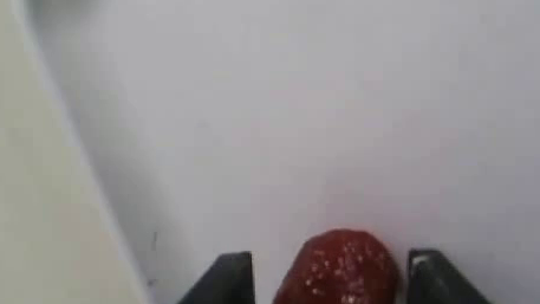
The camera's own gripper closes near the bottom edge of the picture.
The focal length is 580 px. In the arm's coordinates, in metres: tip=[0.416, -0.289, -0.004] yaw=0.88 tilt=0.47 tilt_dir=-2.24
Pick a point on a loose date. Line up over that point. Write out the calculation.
Loose date: pixel (337, 288)
Where the gripper would land: (335, 289)
Gap right in the picture ≈ 0.000 m
Gap up in the picture ≈ 0.000 m
Picture right, in the arm's axes = (cos(yaw), sin(yaw)) = (cos(0.88), sin(0.88)) = (0.637, 0.771)
Picture up, in the arm's axes = (-sin(yaw), cos(yaw)) = (-0.771, 0.637)
Move = gap right · picture right + gap up · picture up = 0.000 · (0.637, 0.771) + 0.000 · (-0.771, 0.637) = (0.000, 0.000) m
Target = tip + move = (0.416, -0.289) + (0.000, 0.000) = (0.416, -0.289) m
Length of the move = √(0.000² + 0.000²) = 0.000 m
Lined up before moving (within 0.02 m)? 0.000 < 0.02, so yes
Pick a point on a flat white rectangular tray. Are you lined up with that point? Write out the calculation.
Flat white rectangular tray: pixel (244, 59)
Where the gripper would land: (335, 289)
Gap right in the picture ≈ -0.030 m
Gap up in the picture ≈ 0.043 m
Picture right, in the arm's axes = (cos(yaw), sin(yaw)) = (cos(0.88), sin(0.88)) = (0.637, 0.771)
Picture up, in the arm's axes = (-sin(yaw), cos(yaw)) = (-0.771, 0.637)
Move = gap right · picture right + gap up · picture up = -0.030 · (0.637, 0.771) + 0.043 · (-0.771, 0.637) = (-0.052, 0.004) m
Target = tip + move = (0.416, -0.289) + (-0.052, 0.004) = (0.364, -0.285) m
Length of the move = √((-0.052)² + 0.004²) = 0.052 m
Lined up (within 0.02 m)? 0.052 ≥ 0.02, so no
